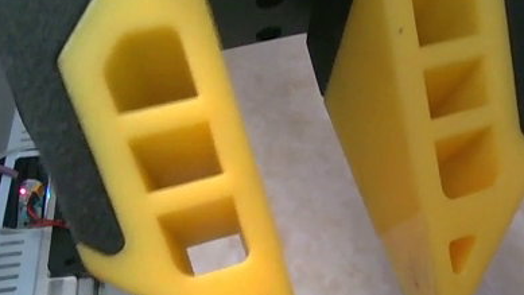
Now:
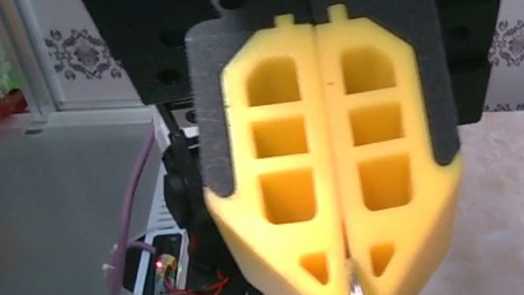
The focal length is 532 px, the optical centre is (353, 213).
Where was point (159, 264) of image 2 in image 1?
[23, 191]
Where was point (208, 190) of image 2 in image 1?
moved
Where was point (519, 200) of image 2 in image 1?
hidden
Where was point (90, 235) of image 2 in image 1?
out of view
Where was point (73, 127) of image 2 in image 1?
out of view
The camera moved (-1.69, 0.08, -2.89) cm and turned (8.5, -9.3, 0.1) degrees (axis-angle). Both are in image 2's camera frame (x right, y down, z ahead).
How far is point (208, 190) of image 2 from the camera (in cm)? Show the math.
Same point in image 1: it moved, so can't triangulate
Estimated depth ≈ 10.2 cm
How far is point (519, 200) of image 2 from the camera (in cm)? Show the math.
Same point in image 1: hidden, so can't triangulate
Estimated depth ≈ 60.9 cm
